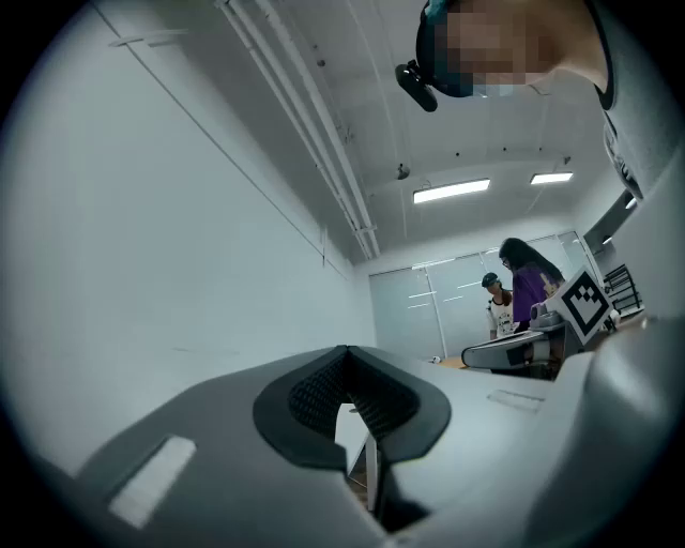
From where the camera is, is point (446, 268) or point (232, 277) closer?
point (232, 277)

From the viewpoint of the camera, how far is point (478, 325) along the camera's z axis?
2066mm

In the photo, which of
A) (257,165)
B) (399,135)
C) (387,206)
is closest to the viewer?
(257,165)

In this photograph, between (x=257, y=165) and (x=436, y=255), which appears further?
(x=436, y=255)

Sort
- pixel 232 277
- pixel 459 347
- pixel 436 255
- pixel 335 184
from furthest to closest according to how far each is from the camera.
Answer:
pixel 436 255 > pixel 459 347 > pixel 335 184 > pixel 232 277

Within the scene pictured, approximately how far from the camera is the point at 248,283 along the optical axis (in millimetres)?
840

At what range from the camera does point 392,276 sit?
286.4 cm

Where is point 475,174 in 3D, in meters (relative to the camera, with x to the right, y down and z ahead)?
(2.289, -1.705, 2.112)

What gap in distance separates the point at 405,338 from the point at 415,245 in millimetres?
1688

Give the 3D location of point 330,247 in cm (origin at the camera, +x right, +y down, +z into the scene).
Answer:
(-19.9, -33.7, 219.6)

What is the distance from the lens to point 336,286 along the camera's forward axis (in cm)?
213.4

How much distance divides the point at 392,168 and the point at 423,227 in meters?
1.274

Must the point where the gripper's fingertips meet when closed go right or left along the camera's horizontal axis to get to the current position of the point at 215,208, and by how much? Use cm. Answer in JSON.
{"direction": "left", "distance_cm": 67.8}

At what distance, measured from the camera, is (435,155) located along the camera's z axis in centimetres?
210.3

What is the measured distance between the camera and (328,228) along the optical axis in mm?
2293

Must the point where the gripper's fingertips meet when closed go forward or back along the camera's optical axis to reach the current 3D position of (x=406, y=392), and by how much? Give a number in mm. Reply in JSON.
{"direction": "back", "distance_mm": 52}

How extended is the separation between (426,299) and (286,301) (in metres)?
2.288

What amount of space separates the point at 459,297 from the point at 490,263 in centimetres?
86.1

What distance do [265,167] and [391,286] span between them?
98.56 inches

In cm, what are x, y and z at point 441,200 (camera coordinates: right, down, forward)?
(197.5, -146.5, 286.2)

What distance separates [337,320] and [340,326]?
4.75 inches

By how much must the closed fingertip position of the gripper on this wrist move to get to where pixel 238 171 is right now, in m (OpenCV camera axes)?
(-0.691, -0.699, 0.719)

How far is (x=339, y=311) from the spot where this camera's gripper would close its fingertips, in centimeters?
198.8

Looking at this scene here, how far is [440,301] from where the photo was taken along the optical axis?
95.66 inches

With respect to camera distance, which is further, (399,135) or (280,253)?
(399,135)

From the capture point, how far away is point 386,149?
2104 mm

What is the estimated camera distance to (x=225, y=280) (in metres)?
0.698
